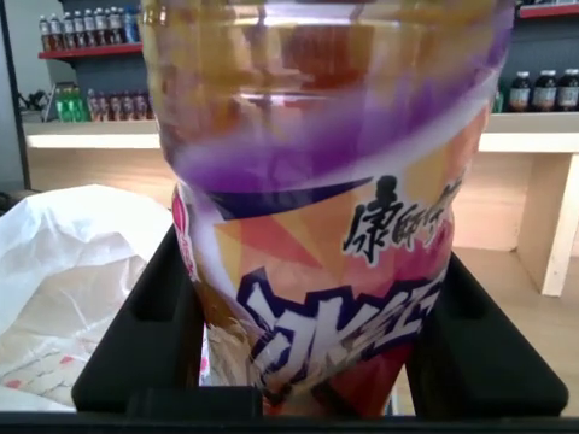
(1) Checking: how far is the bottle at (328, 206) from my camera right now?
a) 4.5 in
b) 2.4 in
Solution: b)
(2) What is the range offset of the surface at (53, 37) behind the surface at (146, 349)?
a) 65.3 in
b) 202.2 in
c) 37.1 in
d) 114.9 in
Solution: a)
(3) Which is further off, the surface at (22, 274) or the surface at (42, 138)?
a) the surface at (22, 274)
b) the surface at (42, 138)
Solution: b)
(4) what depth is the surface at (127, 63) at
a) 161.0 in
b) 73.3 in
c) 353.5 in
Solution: b)
